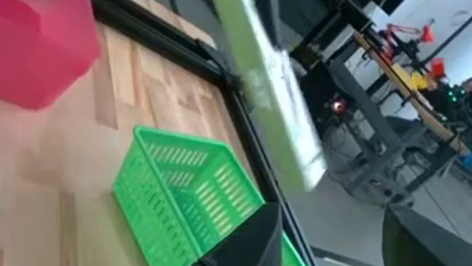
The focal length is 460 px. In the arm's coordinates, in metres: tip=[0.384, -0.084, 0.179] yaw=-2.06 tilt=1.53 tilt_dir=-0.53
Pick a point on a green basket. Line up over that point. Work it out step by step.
Green basket: at (180, 223)
Where the gripper would land: below the image
Gap right in the image ≈ 0.003 m
Gap up in the image ≈ 0.177 m
Image right, in the arm's axes = (cos(yaw), sin(yaw)) = (cos(-2.06), sin(-2.06)) = (-0.470, -0.883)
Image up, in the arm's axes = (-sin(yaw), cos(yaw)) = (0.883, -0.470)
Move = gap right × image right + gap up × image up = 0.003 × (-0.470, -0.883) + 0.177 × (0.883, -0.470) = (0.155, -0.086) m
Target = tip + move = (0.384, -0.084) + (0.155, -0.086) = (0.539, -0.170) m
Distance to move = √(0.155² + (-0.086)²) = 0.177 m
Lined up before the move (within 0.02 m)? 0.177 ≥ 0.02, so no
